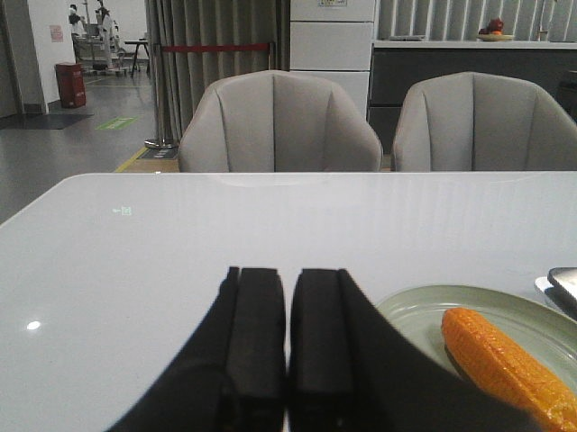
Q1. Checking: how far is the spot at pixel 25,335 from my camera right now? [mm] A rough figure will do. Return JSON.
A1. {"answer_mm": 415}

Q2. Checking: how far is the spot at pixel 223,147 from my camera right now? [mm] A rough figure will do. Return JSON.
A2. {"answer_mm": 1085}

Q3. Checking: how far is the spot at pixel 213,310 from my camera right now? [mm] A rough figure will do. Return JSON.
A3. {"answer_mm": 92}

Q4. Checking: how far is the plate at 424,310 from my camera right now? [mm] A rough figure will do. Return JSON.
A4. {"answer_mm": 426}

Q5. Checking: how far is the corn at 506,364 from my camera right now? [mm] A rough figure will do. Return JSON.
A5. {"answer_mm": 314}

Q6. Checking: how far is the spot at pixel 231,343 from my camera right now? [mm] A rough figure will do. Return JSON.
A6. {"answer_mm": 82}

Q7. Of the spot at pixel 299,185 and the spot at pixel 429,147, which one is farther from the camera? Return JSON.
A7. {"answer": "spot at pixel 429,147"}

